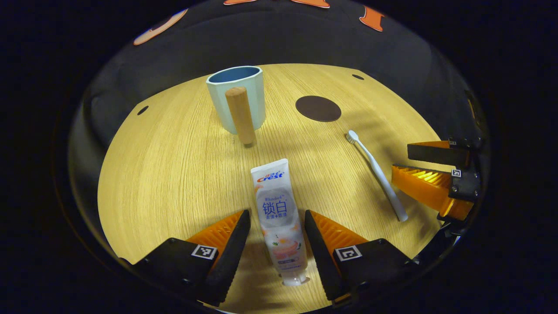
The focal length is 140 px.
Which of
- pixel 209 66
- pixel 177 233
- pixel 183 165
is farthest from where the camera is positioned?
pixel 209 66

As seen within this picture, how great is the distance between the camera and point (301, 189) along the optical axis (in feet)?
0.555

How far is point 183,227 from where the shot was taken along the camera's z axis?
5.32 inches

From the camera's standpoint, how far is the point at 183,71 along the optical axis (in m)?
0.356

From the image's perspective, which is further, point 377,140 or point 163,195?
point 377,140

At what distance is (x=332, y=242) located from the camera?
0.084m

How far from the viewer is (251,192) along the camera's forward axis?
167mm

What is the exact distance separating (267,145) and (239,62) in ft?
1.620

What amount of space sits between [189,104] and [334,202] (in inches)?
15.63

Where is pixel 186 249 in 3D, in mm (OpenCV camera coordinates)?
(-62, 68, 59)

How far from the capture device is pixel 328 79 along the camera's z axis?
0.350m

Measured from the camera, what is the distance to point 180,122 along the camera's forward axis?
0.799ft

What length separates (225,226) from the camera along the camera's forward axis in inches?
4.34

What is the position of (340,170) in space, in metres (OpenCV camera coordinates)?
(0.087, 0.017, 0.183)

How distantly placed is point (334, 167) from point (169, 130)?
1.105 ft

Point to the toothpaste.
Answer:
(279, 217)

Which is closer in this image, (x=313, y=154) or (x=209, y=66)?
(x=313, y=154)

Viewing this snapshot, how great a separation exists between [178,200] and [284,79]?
0.406 metres
